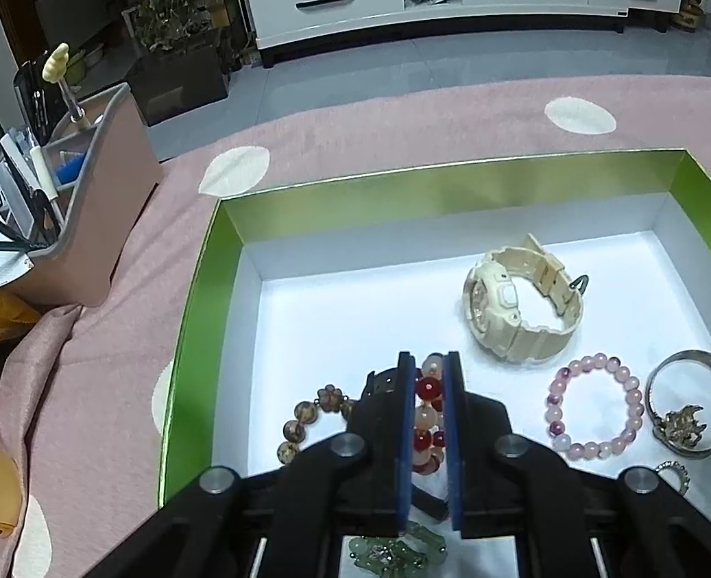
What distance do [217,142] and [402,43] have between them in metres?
1.459

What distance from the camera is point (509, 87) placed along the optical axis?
1.194 ft

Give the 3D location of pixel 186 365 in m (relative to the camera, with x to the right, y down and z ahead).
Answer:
(-0.071, 0.032, 0.164)

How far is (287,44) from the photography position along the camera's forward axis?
1.497 metres

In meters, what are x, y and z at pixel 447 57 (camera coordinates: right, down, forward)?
(0.321, -0.867, 1.385)

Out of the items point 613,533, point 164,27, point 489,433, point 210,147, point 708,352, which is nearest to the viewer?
point 613,533

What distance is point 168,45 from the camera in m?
1.418

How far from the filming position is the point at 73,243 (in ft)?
0.848

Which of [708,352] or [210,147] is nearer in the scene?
[708,352]

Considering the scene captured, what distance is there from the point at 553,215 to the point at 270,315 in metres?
0.180

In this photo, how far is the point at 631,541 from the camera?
0.051 meters

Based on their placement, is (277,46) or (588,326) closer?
(588,326)

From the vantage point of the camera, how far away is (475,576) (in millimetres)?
150

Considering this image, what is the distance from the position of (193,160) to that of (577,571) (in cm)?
42.1

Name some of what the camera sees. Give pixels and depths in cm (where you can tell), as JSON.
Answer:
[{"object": "cream watch", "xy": [522, 302]}, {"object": "green box", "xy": [446, 192], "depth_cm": 21.4}, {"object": "pink bead bracelet", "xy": [594, 405]}, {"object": "brown bead bracelet", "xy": [308, 418]}, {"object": "silver bangle", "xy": [692, 405]}]

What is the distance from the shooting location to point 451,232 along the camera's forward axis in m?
0.236

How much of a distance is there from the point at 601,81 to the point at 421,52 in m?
1.285

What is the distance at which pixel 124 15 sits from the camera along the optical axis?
2.523 m
